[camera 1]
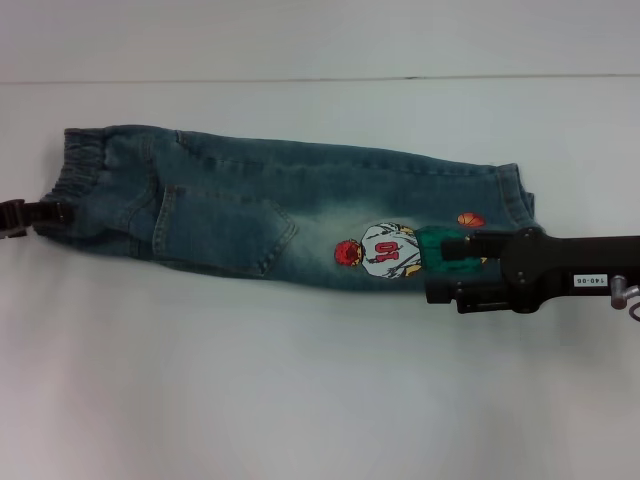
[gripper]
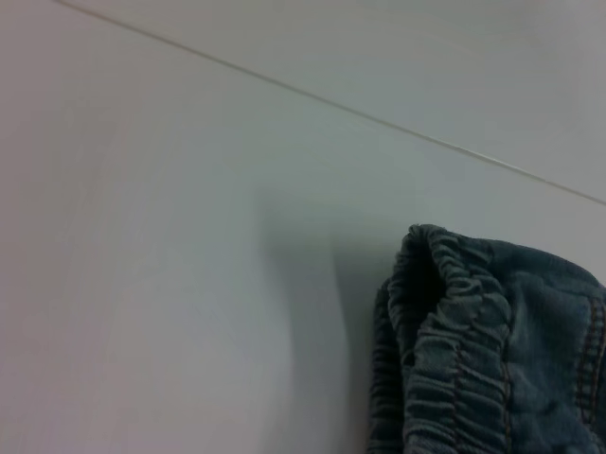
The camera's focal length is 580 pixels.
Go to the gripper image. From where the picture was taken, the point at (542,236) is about 14.3 in away.
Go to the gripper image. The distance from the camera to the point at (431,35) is 18.5 in.
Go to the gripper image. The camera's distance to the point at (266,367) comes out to 8.7 in.
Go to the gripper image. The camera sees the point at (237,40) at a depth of 13.4 in.
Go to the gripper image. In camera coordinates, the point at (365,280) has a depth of 10.7 in.
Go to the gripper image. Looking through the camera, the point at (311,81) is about 13.8 in away.
